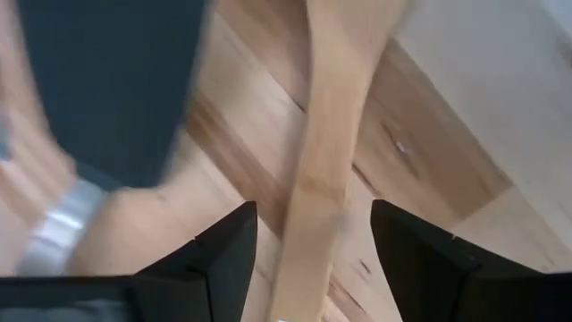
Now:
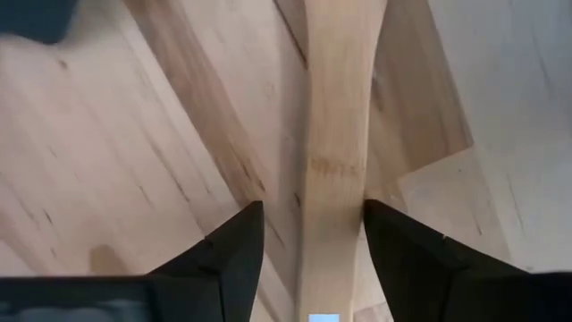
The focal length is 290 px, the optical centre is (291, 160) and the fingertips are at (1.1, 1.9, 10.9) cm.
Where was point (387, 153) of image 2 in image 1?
[433, 209]
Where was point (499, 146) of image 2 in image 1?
[543, 181]
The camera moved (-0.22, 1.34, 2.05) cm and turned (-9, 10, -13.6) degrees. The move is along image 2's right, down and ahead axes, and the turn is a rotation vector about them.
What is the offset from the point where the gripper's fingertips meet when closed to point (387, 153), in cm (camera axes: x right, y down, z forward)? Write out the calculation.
In image 1: (433, 209)
Lens distortion: small
With the camera's turn undone = (433, 209) rotated by (9, -10, 13.6) degrees = (364, 185)
Parallax in y = 185 − 153 = 32 px
Pixels from centre = 185 − 160 = 25 px
Depth = (focal length × move down − pixels from centre × move ahead) / parallax = (290 × 1.34 − 25 × 2.05) / 32 = (388.6 − 51.25) / 32 = 337.35 / 32 = 10.5 cm
Right of the camera = (x − centre x) × depth / focal length = (387 − 291) × 10.5 / 290 = 3.5 cm
Down from the camera = (y − centre y) × depth / focal length = (153 − 160) × 10.5 / 290 = -0.3 cm
Offset = (right, down, depth) − fingertips = (3.5, -0.3, 10.5) − (1.1, 1.9, 10.9) = (2.4, -2.2, -0.4) cm
Between the fingers? no
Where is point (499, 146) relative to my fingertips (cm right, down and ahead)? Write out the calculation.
In image 1: (543, 181)
Lens distortion: small
With the camera's turn undone = (543, 181) rotated by (9, -10, 13.6) degrees = (458, 182)
Parallax in x = 458 − 499 = -41 px
Pixels from centre = 458 − 291 = 167 px
Depth = (focal length × move right − pixels from centre × move ahead) / parallax = (290 × (-0.22) − 167 × 2.05) / (-41) = (-63.8 − 342.35) / (-41) = -406.15 / (-41) = 9.9 cm
Right of the camera = (x − centre x) × depth / focal length = (499 − 291) × 9.9 / 290 = 7.1 cm
Down from the camera = (y − centre y) × depth / focal length = (146 − 160) × 9.9 / 290 = -0.5 cm
Offset = (right, down, depth) − fingertips = (7.1, -0.5, 9.9) − (1.1, 1.9, 10.9) = (6.0, -2.4, -1.0) cm
Between the fingers? no
